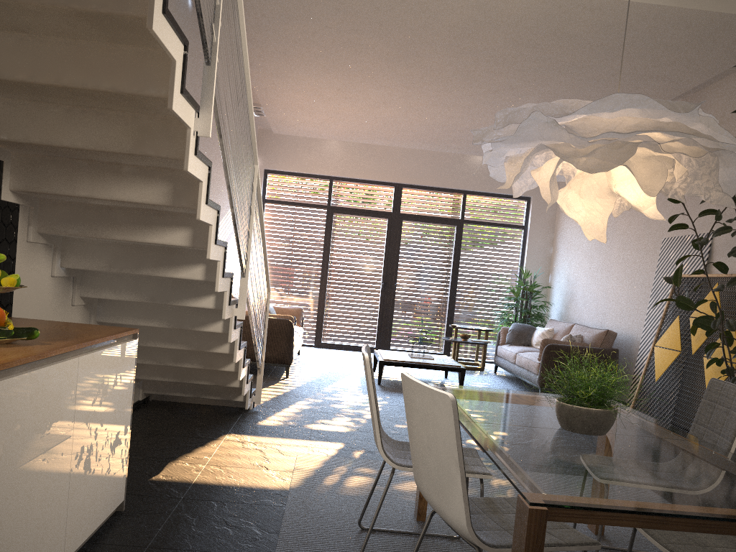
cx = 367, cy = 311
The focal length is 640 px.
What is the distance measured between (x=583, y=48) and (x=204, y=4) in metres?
4.22

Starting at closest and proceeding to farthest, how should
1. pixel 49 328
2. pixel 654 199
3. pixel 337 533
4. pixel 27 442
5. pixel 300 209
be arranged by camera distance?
pixel 27 442
pixel 654 199
pixel 49 328
pixel 337 533
pixel 300 209

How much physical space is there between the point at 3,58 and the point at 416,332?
9073 millimetres

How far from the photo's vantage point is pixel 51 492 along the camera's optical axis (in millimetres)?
2222

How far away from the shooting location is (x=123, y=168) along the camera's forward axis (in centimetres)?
289

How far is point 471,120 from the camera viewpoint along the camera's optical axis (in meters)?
8.27

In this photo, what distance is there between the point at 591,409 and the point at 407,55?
4.73 meters

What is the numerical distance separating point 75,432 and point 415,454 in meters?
1.28

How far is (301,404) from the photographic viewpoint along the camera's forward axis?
6.01m

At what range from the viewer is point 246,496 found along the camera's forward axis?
3.44 metres

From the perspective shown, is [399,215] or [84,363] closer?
[84,363]

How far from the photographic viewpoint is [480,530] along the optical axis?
206cm

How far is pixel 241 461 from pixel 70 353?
1911 millimetres

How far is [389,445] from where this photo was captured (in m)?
2.95

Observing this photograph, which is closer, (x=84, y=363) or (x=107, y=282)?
(x=84, y=363)

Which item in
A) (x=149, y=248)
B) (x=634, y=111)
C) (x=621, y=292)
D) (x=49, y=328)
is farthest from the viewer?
(x=621, y=292)

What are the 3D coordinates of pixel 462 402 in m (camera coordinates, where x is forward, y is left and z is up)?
(2.87, -0.43, -0.41)

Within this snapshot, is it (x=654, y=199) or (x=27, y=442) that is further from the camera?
(x=654, y=199)

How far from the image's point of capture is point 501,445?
7.01ft

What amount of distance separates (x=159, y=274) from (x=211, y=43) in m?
1.40

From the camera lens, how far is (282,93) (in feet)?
25.8

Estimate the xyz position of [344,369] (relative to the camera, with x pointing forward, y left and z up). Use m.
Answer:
(8.55, 0.31, -0.79)

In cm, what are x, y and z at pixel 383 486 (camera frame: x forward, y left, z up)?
(381, -9, -105)
